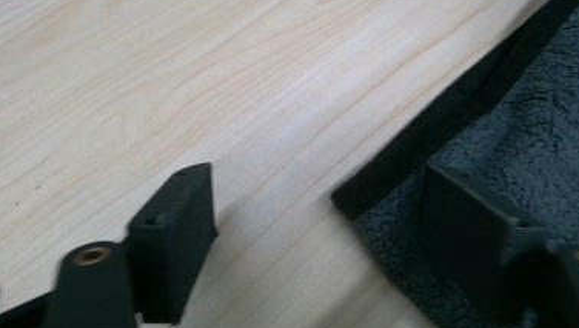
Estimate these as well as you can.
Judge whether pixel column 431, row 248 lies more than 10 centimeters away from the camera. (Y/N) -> N
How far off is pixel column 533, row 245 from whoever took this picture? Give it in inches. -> about 2.5 inches
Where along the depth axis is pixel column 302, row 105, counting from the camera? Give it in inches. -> about 5.2 inches
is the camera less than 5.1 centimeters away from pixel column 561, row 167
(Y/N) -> N
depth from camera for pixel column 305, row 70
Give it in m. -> about 0.140 meters
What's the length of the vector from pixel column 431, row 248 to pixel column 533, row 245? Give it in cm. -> about 2.6 centimeters
